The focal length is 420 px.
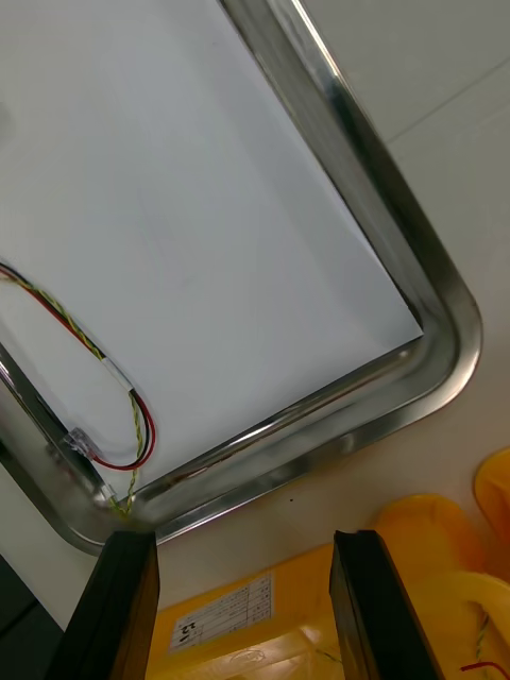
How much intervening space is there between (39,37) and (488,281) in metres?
0.250

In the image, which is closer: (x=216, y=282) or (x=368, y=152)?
(x=368, y=152)

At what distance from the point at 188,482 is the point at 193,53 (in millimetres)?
226

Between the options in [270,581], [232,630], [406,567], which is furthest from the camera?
[270,581]

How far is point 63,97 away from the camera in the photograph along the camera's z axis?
0.209 meters

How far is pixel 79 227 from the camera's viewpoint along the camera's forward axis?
22.6 cm

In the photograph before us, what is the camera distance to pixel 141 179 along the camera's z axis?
214 mm

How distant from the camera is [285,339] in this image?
223mm

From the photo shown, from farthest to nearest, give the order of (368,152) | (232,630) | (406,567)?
(232,630)
(406,567)
(368,152)

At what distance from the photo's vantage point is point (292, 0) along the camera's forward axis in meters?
0.175

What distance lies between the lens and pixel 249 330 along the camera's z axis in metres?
0.225

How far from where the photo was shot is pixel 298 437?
22.0cm

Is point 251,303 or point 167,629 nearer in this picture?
point 251,303

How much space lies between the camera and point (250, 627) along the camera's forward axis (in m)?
0.214

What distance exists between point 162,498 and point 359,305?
0.162 m

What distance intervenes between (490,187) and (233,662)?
0.843 feet

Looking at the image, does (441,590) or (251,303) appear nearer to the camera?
(441,590)

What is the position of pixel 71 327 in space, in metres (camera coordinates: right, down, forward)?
(-0.101, -0.007, 0.242)

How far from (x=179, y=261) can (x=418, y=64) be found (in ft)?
0.471

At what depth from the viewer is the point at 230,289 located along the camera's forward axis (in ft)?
0.726

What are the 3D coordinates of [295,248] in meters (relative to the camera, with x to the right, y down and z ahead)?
(0.025, -0.046, 0.211)

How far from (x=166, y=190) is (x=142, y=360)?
0.307 feet

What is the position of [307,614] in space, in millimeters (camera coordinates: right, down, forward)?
(29, 131, 198)
